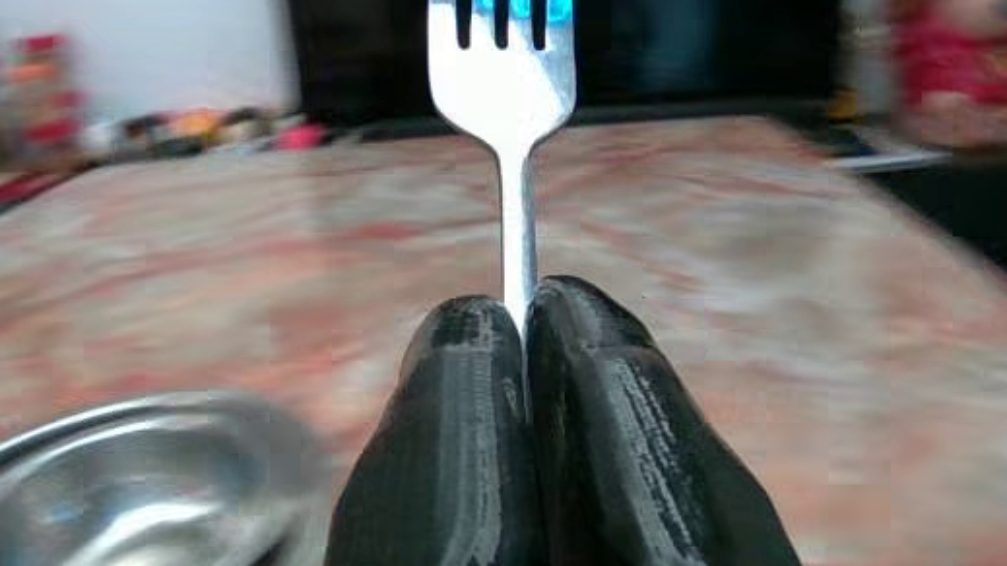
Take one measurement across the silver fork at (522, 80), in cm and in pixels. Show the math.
True size: about 2.3 cm
Endpoints: (429, 80), (575, 80)
Size in the image = 575 - 429 = 146 px
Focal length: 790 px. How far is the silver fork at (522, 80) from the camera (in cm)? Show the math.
Depth = focal length * true size / size in the image = 790 * 2.3 / 146 = 12.4 cm
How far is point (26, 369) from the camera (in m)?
0.495
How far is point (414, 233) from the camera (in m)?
0.674
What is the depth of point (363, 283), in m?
0.567
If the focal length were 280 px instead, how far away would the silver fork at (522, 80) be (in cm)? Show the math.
Depth = focal length * true size / size in the image = 280 * 2.3 / 146 = 4.4 cm
